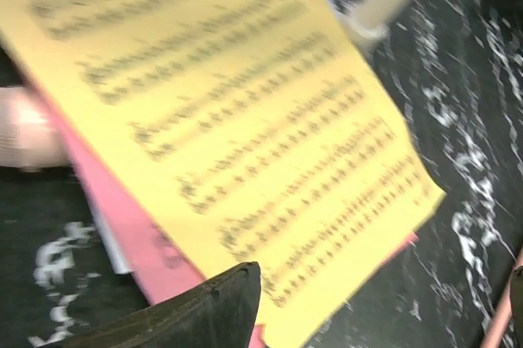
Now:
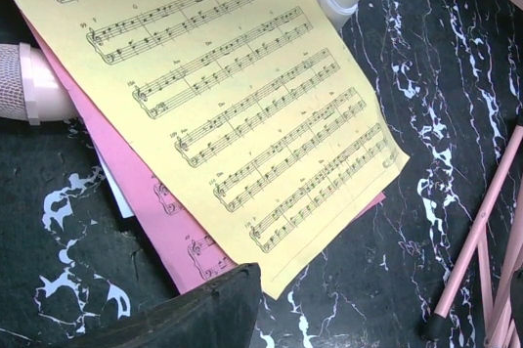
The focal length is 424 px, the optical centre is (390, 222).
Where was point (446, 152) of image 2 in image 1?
[486, 183]
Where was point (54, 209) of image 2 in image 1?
[50, 262]
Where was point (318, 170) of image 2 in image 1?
[340, 211]
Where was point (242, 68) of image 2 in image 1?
[258, 102]
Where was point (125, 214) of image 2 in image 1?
[121, 269]
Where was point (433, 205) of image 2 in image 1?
[471, 244]
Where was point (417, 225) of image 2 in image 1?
[453, 267]
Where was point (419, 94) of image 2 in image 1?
[455, 120]
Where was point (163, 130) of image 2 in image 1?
[167, 174]
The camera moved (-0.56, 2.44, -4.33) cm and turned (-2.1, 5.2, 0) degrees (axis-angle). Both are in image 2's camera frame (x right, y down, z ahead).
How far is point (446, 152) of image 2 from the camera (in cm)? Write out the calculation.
Same point in image 1: (486, 183)
Lens distortion: small
Without the rotation = (486, 183) rotated by (2.1, -5.2, 0) degrees = (447, 168)
Shift in y = 168 - 152 = 16 px
Pixels from centre = 168 - 222 = -54 px
Depth = (focal length · move down - pixels from centre · move ahead) / shift = (424 · 2.44 - (-54) · (-4.33)) / 16 = (1034.56 - 233.82) / 16 = 800.74 / 16 = 50.0 cm
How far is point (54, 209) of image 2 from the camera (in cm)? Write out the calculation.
Same point in image 1: (50, 262)
Lens distortion: too large to triangulate
Depth by eye ≈ 28.5 cm
